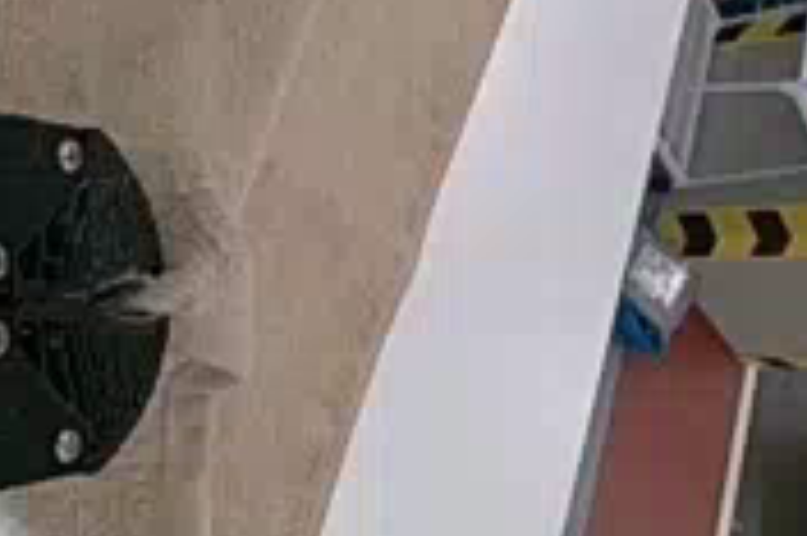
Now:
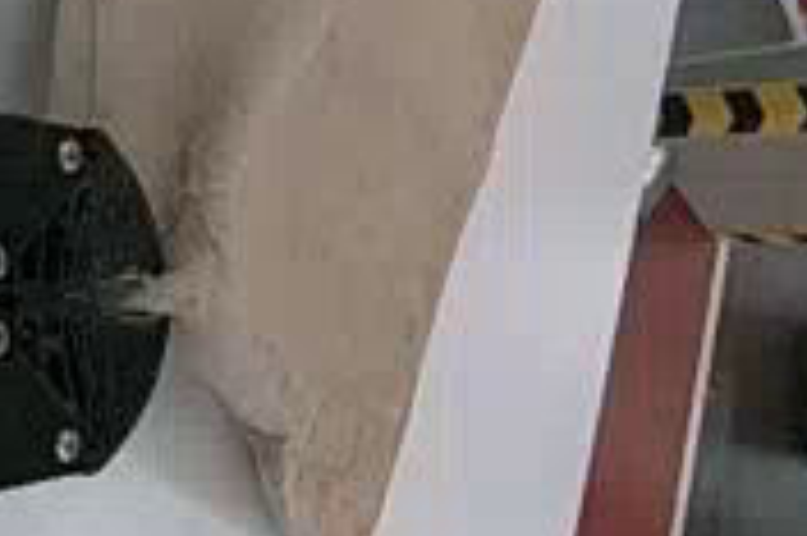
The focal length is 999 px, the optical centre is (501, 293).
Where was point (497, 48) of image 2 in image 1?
[425, 145]
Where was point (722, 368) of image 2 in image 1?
[749, 498]
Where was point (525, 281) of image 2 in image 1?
[459, 414]
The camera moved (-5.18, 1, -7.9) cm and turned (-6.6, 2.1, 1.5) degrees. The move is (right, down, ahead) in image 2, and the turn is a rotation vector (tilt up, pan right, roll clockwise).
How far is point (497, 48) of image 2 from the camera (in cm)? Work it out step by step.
In image 1: (425, 145)
Lens distortion: small
Without the rotation = (425, 145) rotated by (6.6, -2.1, -1.5) degrees = (380, 27)
Disparity in x = 380 − 497 = -117 px
Pixels from centre = 380 − 501 = -121 px
Depth = (focal length × move right − pixels from centre × move ahead) ÷ disparity = (999 × (-5.18) − (-121) × (-7.9)) ÷ (-117) = (-5174.82 − 955.9) ÷ (-117) = -6130.72 ÷ (-117) = 52.4 cm
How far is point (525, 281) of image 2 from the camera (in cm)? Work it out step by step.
In image 1: (459, 414)
Lens distortion: small
Without the rotation = (459, 414) rotated by (6.6, -2.1, -1.5) degrees = (424, 300)
Disparity in x = 424 − 525 = -101 px
Pixels from centre = 424 − 501 = -77 px
Depth = (focal length × move right − pixels from centre × move ahead) ÷ disparity = (999 × (-5.18) − (-77) × (-7.9)) ÷ (-101) = (-5174.82 − 608.3) ÷ (-101) = -5783.12 ÷ (-101) = 57.3 cm
